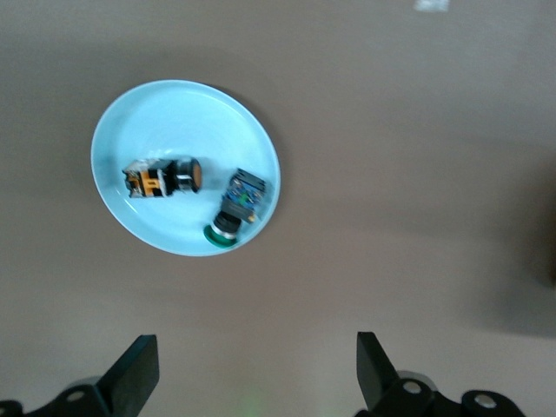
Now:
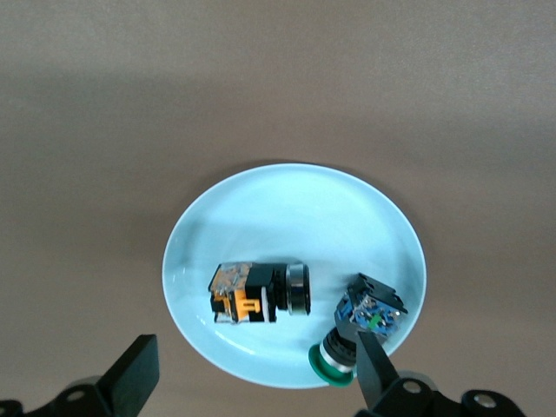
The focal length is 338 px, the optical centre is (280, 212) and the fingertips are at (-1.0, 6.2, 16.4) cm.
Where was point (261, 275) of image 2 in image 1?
[161, 163]
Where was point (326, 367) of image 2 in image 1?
[216, 237]
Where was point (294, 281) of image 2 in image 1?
[184, 167]
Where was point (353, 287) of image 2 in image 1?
[231, 177]
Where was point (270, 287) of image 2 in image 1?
[165, 171]
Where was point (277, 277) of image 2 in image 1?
[171, 164]
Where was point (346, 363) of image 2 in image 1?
[228, 231]
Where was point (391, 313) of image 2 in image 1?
[255, 193]
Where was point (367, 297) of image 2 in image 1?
[237, 180]
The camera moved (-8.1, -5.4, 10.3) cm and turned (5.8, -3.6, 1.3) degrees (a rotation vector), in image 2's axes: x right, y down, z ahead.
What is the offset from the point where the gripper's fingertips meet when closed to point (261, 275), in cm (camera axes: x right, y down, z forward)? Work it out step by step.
Same point in image 1: (161, 163)
Lens distortion: small
Corrected for the turn = (161, 163) rotated by (-5.8, 3.6, -1.3) degrees = (185, 201)
Shift in x = 185 − 261 = -76 px
Pixels from centre = 185 − 280 = -95 px
Depth = (focal length × move right − pixels from centre × move ahead) ÷ shift = (338 × (-8.1) − (-95) × 10.3) ÷ (-76) = (-2737.8 − (-978.5)) ÷ (-76) = -1759.3 ÷ (-76) = 23.1 cm
Right of the camera = (x − centre x) × depth ÷ focal length = (261 − 280) × 23.1 ÷ 338 = -1.3 cm
Down from the camera = (y − centre y) × depth ÷ focal length = (275 − 212) × 23.1 ÷ 338 = 4.3 cm
From the fingertips = (right, down, depth) − fingertips = (-1.3, 4.3, 23.1) − (-1.0, 6.2, 16.4) = (-0.3, -1.9, 6.7) cm
If I closed now, would that point be between the fingertips? no
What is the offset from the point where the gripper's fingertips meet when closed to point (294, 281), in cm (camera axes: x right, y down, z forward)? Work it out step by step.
Same point in image 1: (184, 167)
Lens distortion: small
Corrected for the turn = (184, 167) rotated by (-5.8, 3.6, -1.3) degrees = (207, 204)
Shift in x = 207 − 294 = -87 px
Pixels from centre = 207 − 280 = -73 px
Depth = (focal length × move right − pixels from centre × move ahead) ÷ shift = (338 × (-8.1) − (-73) × 10.3) ÷ (-87) = (-2737.8 − (-751.9)) ÷ (-87) = -1985.9 ÷ (-87) = 22.8 cm
Right of the camera = (x − centre x) × depth ÷ focal length = (294 − 280) × 22.8 ÷ 338 = 0.9 cm
Down from the camera = (y − centre y) × depth ÷ focal length = (281 − 212) × 22.8 ÷ 338 = 4.7 cm
From the fingertips = (right, down, depth) − fingertips = (0.9, 4.7, 22.8) − (-1.0, 6.2, 16.4) = (1.9, -1.5, 6.4) cm
If I closed now, would that point be between the fingertips? no
